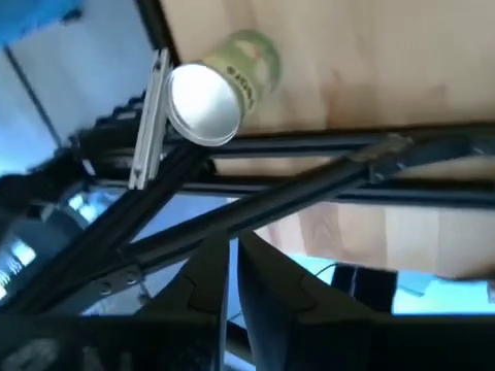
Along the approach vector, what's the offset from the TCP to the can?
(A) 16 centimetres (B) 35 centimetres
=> (A) 16 centimetres
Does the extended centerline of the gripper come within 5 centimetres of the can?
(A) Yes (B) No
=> (A) Yes
